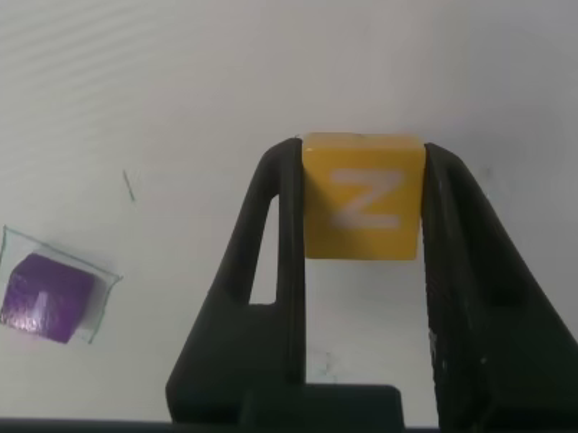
Do you know how wide the block @ (49, 288) is?
1.3 inches
